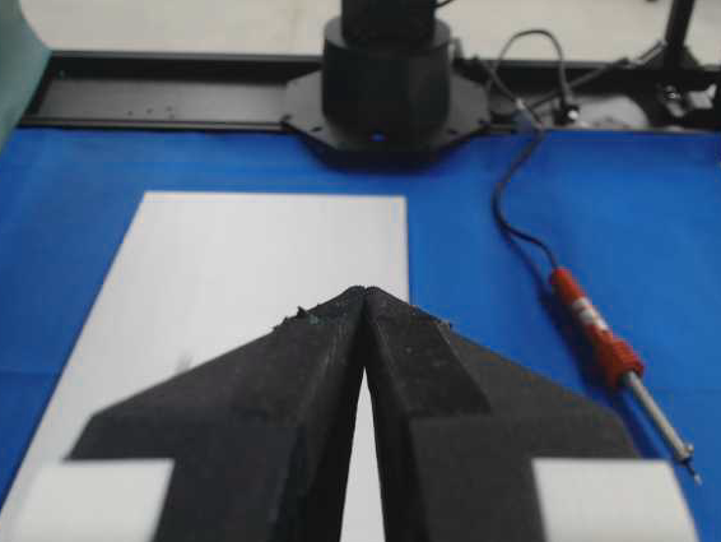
What's farther from the viewpoint: point (422, 352) or point (670, 241)?
Answer: point (670, 241)
Point (717, 448) — depth?
Answer: 45.5 centimeters
Estimate the distance that separates point (301, 278) and point (595, 47).
Answer: 96.3 centimeters
Determine whether point (301, 278) is positioned farther from the camera than point (595, 47). Return a boolean.
Answer: false
